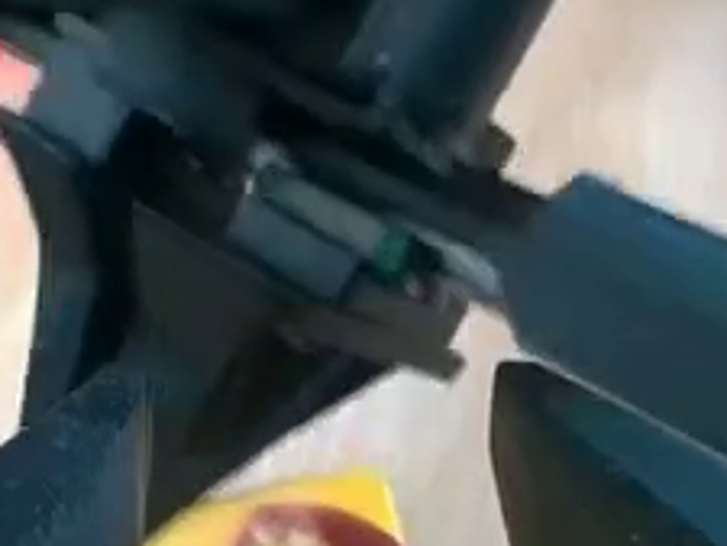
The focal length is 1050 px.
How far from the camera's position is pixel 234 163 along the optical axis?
0.148 meters

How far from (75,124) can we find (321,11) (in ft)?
0.152

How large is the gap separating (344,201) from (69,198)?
0.044m

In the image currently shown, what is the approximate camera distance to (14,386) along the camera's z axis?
306 millimetres

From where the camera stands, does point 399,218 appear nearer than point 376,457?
Yes

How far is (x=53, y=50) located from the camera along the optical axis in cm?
16.7

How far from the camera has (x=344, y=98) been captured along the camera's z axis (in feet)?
0.460

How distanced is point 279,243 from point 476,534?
0.170 m

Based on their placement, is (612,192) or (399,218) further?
(399,218)

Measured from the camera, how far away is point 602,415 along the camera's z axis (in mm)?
96

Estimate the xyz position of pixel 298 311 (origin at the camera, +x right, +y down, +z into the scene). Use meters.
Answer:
(-0.009, 0.005, 0.138)

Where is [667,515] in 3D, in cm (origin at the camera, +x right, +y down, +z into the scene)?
(2.1, 1.7, 7.7)

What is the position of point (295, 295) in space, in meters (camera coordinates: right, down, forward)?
(-0.009, 0.003, 0.137)

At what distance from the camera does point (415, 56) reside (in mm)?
142

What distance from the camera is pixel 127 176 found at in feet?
0.515

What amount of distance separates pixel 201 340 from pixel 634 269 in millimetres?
65

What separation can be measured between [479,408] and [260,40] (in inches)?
7.65

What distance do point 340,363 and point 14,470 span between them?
0.084m

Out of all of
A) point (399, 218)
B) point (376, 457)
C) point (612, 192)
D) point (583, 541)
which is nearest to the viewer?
point (583, 541)

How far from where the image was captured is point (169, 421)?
0.154 meters

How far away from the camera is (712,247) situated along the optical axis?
0.105 meters

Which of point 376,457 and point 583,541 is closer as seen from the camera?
point 583,541

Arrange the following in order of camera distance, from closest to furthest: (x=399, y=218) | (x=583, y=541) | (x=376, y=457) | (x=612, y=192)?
(x=583, y=541)
(x=612, y=192)
(x=399, y=218)
(x=376, y=457)
